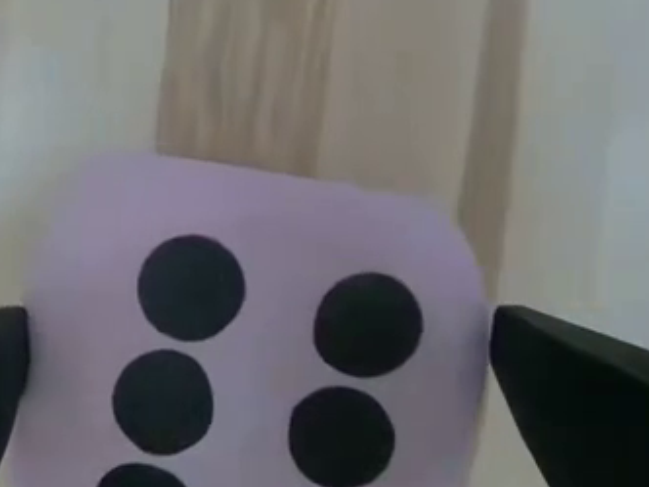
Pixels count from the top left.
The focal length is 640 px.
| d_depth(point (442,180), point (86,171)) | 26 mm |
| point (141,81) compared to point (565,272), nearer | point (141,81) |
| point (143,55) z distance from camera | 163 mm |
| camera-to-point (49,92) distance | 158 mm |
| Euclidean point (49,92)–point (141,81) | 25 mm |
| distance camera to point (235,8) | 168 mm |
